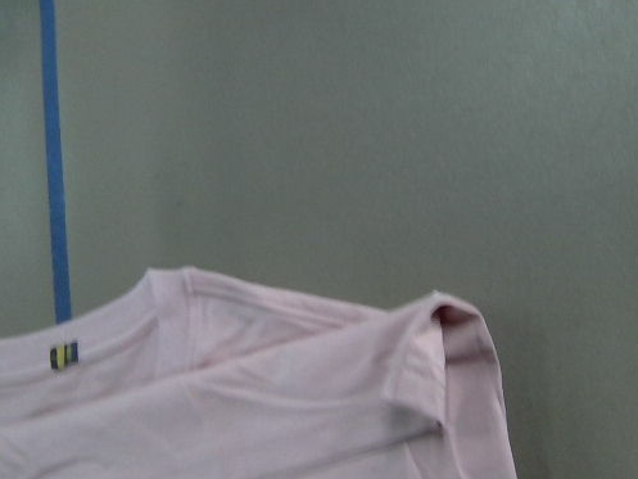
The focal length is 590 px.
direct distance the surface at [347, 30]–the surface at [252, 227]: 11 centimetres
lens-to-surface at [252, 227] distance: 29 centimetres
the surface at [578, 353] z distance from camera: 24 centimetres
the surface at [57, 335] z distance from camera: 32 centimetres
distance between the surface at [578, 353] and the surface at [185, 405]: 18 centimetres
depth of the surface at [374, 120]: 28 centimetres
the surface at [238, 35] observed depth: 31 centimetres
